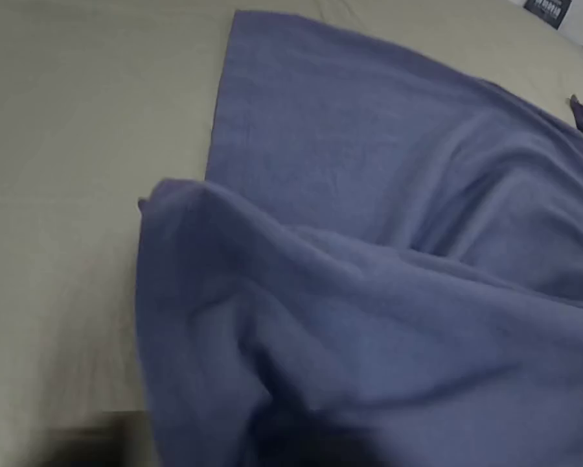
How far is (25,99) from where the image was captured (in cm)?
18.7

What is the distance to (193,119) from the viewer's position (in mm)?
210

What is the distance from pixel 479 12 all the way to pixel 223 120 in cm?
60.6

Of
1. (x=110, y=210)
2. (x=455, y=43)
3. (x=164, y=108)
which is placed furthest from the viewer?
(x=455, y=43)

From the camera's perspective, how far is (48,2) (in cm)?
25.2

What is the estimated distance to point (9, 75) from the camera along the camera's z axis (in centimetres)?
19.5

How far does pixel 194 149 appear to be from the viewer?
0.199m

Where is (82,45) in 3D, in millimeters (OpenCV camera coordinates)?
(-150, -148, 225)

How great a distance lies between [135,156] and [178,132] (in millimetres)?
30

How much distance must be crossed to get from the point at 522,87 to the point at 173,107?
1.367ft

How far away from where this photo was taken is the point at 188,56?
24.1cm

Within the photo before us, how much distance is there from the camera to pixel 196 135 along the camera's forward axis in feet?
0.671

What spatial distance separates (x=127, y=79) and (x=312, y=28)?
162 mm

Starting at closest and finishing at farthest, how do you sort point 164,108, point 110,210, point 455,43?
point 110,210 → point 164,108 → point 455,43

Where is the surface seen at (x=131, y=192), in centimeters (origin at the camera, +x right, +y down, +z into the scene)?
(-8.1, -2.2, 17.5)

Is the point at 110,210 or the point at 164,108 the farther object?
the point at 164,108

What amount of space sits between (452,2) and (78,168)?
2.070ft

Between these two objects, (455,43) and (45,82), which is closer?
(45,82)

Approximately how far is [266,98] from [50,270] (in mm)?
169

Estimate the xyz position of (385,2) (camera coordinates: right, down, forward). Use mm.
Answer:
(130, -288, 404)

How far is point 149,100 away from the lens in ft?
0.687

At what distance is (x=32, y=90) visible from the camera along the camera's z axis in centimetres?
19.3
